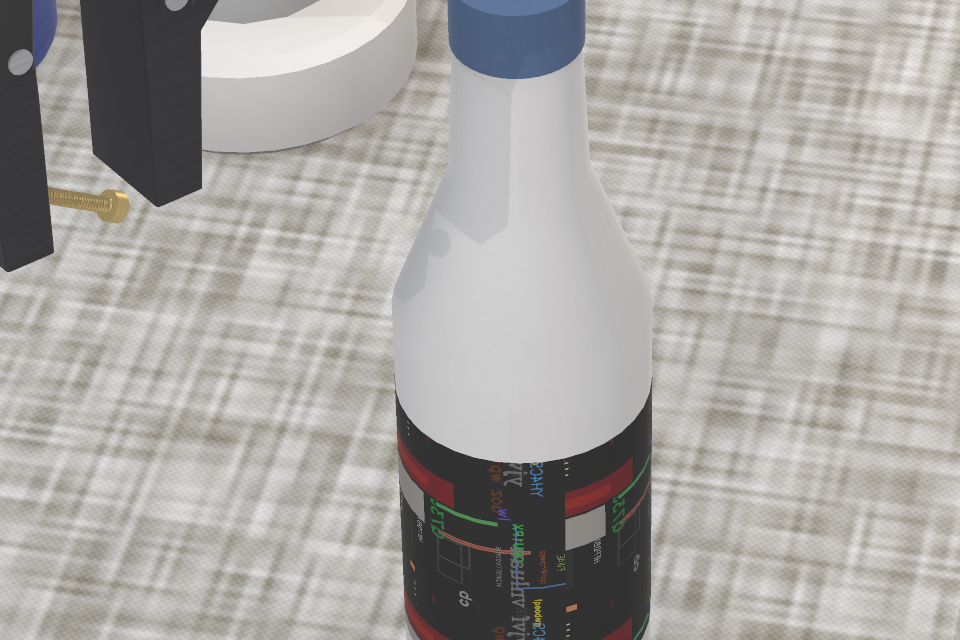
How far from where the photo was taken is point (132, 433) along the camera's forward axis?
1.19m

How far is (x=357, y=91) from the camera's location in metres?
1.27

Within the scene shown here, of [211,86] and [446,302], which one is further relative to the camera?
[211,86]

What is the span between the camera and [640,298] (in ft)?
3.29

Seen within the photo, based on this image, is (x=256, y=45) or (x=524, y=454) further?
(x=256, y=45)

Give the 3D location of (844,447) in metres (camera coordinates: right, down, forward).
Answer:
(0.097, 0.034, 1.176)

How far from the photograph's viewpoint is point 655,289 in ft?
4.02

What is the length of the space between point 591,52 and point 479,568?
0.32 meters

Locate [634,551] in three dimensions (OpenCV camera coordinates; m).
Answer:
(0.037, 0.055, 1.042)

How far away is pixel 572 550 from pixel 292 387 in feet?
0.63

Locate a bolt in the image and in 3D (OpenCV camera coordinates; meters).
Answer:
(103, 204), at (-0.065, -0.020, 0.763)

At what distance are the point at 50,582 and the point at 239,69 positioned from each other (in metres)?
0.18

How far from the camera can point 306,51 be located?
1.26 metres

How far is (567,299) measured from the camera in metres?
0.98

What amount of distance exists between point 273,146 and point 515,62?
1.080 ft

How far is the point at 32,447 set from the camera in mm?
1182

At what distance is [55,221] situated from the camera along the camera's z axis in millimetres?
1255

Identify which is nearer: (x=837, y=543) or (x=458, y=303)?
(x=458, y=303)
